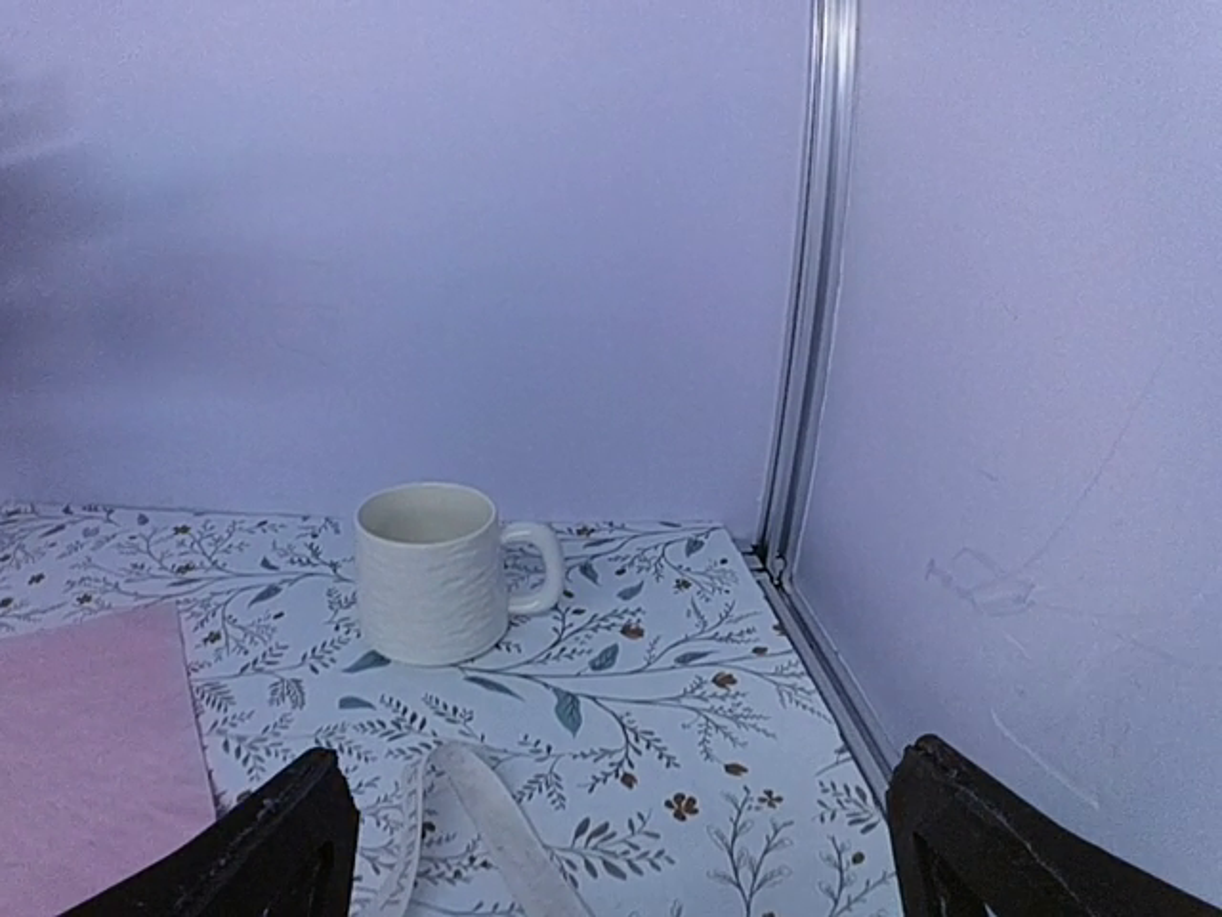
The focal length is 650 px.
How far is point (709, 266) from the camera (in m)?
0.506
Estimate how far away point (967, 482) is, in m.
0.333
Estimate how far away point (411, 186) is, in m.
0.458
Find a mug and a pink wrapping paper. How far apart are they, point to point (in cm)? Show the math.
Mug: pixel (434, 602), depth ≈ 35.7 cm
Pink wrapping paper: pixel (104, 778), depth ≈ 23.9 cm
Gap in the image plane ≈ 18.7 cm
Depth gap = 35.7 - 23.9 = 11.8 cm
Distance = sqrt(gap in the image plane^2 + depth gap^2) = sqrt(18.7^2 + 11.8^2) = 22.1 cm
